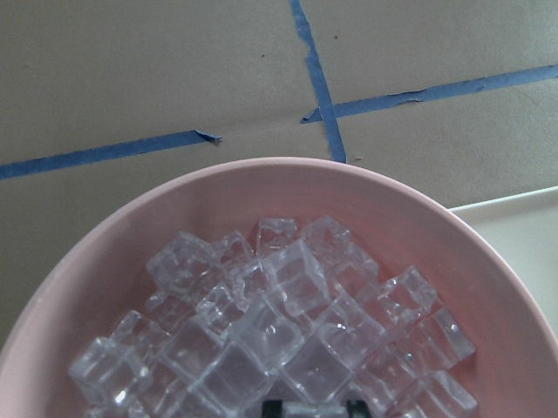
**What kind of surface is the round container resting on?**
A flat brownish-grey surface

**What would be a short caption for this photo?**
Clear cubes in a pink bowl

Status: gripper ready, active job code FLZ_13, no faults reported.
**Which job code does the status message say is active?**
FLZ_13

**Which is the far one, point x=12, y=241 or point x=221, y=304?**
Point x=12, y=241

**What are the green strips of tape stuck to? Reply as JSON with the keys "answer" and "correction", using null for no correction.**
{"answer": "the brownish-grey surface", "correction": "the strips of tape are blue, not green"}

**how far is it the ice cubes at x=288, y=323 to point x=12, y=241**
182 millimetres

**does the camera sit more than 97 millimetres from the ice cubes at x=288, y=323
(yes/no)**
Yes

